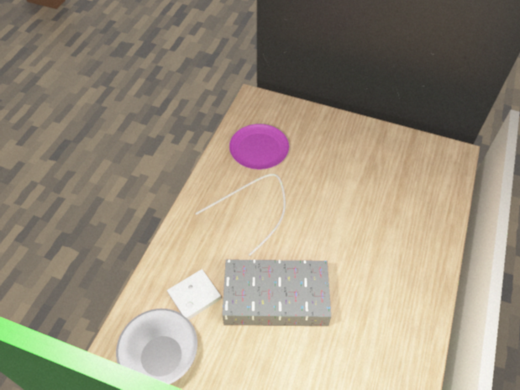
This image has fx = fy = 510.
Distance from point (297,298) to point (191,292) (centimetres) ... 22 cm
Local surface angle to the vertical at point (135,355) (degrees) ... 41 degrees
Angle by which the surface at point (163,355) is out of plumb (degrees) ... 90 degrees
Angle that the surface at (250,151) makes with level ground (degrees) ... 0 degrees
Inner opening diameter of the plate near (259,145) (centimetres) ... 15 cm
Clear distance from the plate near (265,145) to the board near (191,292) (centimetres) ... 29 cm
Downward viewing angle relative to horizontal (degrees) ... 54 degrees
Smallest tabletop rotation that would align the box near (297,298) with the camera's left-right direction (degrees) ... 1 degree
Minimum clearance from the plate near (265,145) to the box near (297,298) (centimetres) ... 26 cm
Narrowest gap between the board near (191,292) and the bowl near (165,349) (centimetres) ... 2 cm
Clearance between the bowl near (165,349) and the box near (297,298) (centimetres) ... 6 cm
